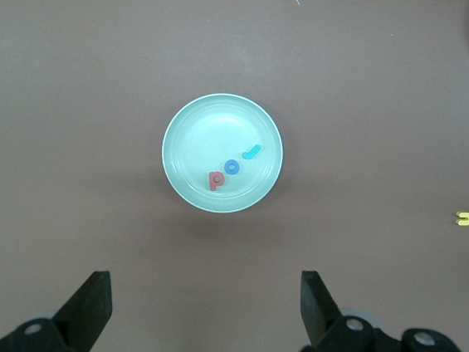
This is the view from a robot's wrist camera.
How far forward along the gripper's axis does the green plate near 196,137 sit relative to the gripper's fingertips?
Approx. 38.4 centimeters.

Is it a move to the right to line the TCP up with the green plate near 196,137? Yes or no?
No.

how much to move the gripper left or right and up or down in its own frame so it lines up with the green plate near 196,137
4.3 centimeters left / 6.1 centimeters up.

